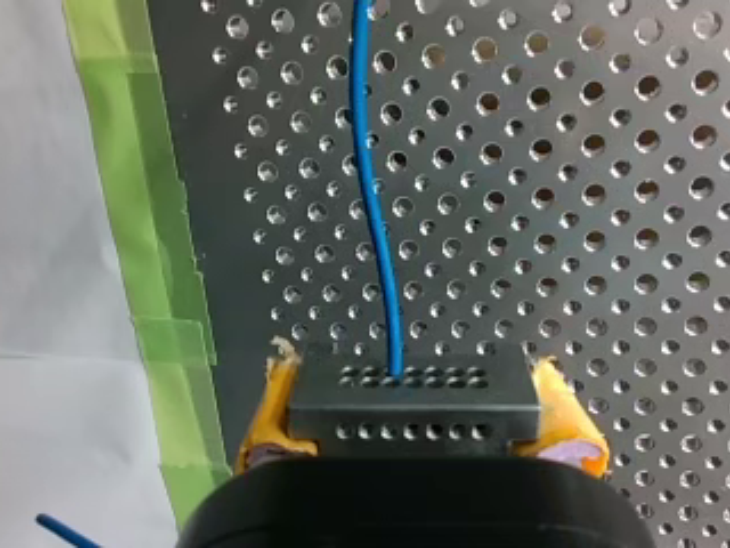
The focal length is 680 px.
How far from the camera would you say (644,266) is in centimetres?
28.2

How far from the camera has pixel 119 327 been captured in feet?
1.21

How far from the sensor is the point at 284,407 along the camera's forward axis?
117mm

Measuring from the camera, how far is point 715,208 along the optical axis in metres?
0.27

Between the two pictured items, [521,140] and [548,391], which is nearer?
[548,391]

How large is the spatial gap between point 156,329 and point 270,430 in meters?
0.27

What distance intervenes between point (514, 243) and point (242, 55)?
0.456ft

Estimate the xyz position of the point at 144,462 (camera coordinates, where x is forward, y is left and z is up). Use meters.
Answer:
(0.401, 0.126, -0.108)

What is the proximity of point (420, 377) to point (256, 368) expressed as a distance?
0.25 m

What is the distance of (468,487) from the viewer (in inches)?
3.07

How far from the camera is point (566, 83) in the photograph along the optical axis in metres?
0.26

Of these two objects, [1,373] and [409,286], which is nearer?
[409,286]

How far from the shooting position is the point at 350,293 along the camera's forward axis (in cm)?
32.4

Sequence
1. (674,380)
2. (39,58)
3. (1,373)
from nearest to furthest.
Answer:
(674,380) < (39,58) < (1,373)

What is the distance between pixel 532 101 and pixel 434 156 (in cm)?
4.5

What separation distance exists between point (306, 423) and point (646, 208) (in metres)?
0.21

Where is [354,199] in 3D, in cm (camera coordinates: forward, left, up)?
(30.4, 0.4, 3.3)

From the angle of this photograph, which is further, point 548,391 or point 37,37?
point 37,37

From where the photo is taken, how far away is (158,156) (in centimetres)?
32.2

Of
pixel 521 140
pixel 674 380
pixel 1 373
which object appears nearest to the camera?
pixel 521 140

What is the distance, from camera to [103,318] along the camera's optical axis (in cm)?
36.9

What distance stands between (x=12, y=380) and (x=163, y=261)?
0.14 metres

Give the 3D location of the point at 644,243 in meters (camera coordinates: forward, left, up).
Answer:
(0.282, -0.117, 0.013)
